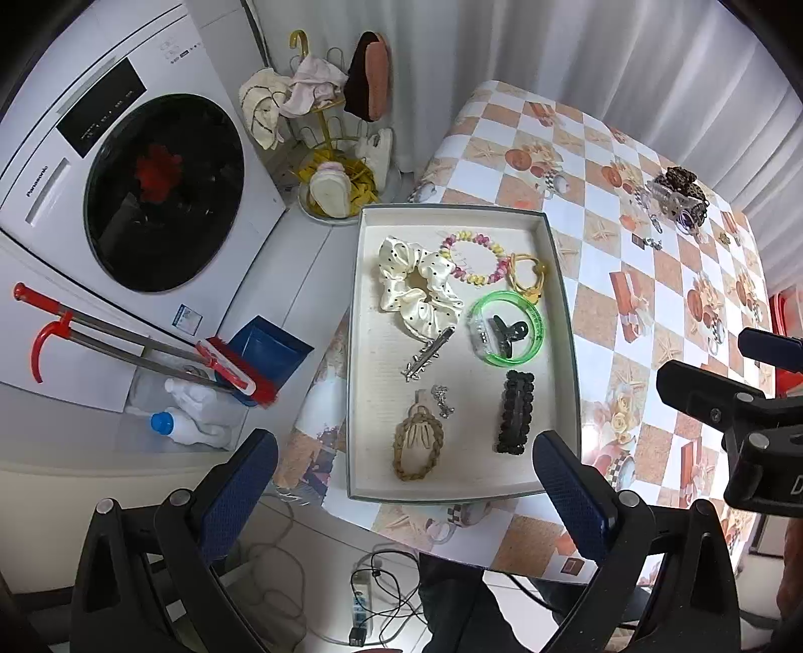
Does the cream dotted scrunchie measure over 6.6 centimeters across?
[A] No [B] Yes
Answer:
[B] Yes
From what you can see on screen, is the cream dotted scrunchie up or down from the black beaded hair clip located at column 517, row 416?
[A] up [B] down
Answer:
[A] up
Compared to the tray located at column 470, row 472, which way vertically is the cream dotted scrunchie in the image, down or up?
[A] down [B] up
Answer:
[B] up
